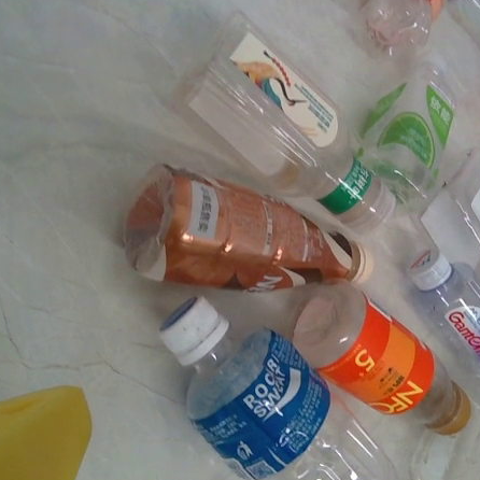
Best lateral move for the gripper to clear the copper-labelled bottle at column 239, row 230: right.
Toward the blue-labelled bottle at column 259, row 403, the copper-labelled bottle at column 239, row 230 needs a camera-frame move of 11 mm right, 81 mm down and 10 mm back.
